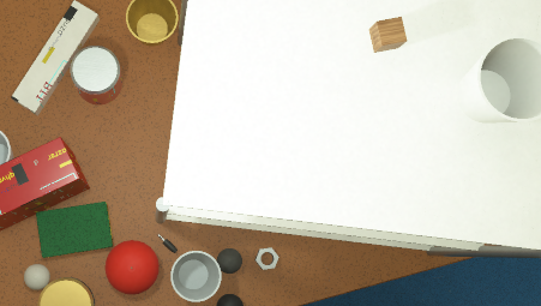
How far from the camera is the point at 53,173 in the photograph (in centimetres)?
125.1

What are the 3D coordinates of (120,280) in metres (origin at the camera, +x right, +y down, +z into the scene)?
(-0.223, 0.189, 1.383)

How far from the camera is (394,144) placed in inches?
41.34

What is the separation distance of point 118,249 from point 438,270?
1122mm

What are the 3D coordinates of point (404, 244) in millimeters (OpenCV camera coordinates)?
(211, 144, 1498)

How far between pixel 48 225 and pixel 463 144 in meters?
0.667

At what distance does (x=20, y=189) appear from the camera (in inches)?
48.96

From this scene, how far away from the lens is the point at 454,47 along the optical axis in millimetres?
1070

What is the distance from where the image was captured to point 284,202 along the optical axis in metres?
1.028

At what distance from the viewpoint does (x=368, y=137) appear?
3.437ft

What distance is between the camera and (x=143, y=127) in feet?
4.857

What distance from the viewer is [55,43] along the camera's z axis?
143.9cm

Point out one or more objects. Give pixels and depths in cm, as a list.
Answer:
- sponge (74, 229): 141.7 cm
- cup (196, 276): 146.3 cm
